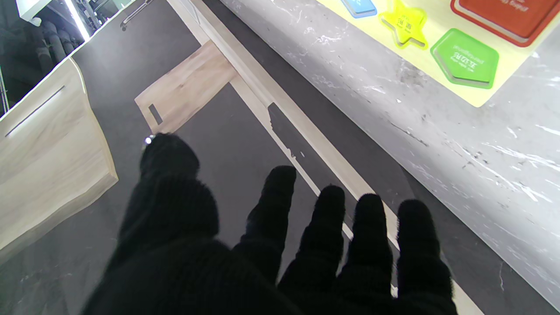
nearest pick (the spot at pixel 504,89, the spot at pixel 40,56): the spot at pixel 504,89
nearer of the spot at pixel 302,176 and the spot at pixel 512,176: the spot at pixel 512,176
the spot at pixel 87,54 vs the spot at pixel 437,124 farther: the spot at pixel 87,54
the spot at pixel 504,89 to the spot at pixel 40,56 dist: 346.7 centimeters
point-to-point distance the spot at pixel 437,124–the spot at pixel 87,54: 107.1 centimeters
